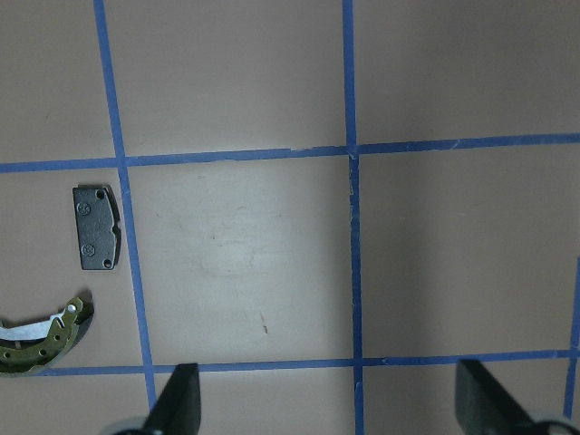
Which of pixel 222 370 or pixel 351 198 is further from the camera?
pixel 222 370

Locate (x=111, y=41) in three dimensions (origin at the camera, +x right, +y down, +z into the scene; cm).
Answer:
(-17.9, -17.6, 41.4)

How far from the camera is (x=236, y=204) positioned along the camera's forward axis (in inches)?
17.47

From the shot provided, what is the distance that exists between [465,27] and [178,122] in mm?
296

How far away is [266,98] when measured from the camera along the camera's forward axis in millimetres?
421

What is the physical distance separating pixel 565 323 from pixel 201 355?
0.407 m

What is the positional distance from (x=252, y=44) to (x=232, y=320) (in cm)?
29.2

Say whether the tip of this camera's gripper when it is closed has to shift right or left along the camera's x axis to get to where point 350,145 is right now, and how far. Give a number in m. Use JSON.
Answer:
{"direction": "right", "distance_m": 0.047}

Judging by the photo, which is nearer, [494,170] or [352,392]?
[494,170]

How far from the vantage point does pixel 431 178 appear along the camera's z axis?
1.421 feet

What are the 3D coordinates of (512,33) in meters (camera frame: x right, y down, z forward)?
(0.212, -0.179, 0.403)

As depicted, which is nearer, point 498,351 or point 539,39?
point 539,39

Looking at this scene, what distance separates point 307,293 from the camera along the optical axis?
1.517 feet

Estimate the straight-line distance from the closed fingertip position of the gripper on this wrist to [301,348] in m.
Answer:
0.328

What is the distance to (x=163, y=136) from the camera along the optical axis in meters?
0.431

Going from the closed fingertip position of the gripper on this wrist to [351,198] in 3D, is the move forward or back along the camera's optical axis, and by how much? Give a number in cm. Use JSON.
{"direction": "forward", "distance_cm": 27.9}

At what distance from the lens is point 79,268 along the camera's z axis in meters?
0.463

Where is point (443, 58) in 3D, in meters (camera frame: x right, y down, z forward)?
(0.147, -0.157, 0.409)

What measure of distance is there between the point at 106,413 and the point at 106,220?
0.784 feet

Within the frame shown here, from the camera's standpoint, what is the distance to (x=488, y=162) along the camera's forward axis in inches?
16.86

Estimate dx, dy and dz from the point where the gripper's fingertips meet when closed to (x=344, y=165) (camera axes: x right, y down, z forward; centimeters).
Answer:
(4.2, -11.3, 27.2)

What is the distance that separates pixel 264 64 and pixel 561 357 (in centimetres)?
45.4

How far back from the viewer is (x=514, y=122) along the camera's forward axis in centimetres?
42.0

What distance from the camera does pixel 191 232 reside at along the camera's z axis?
1.481 ft

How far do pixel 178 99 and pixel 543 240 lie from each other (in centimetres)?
40.7
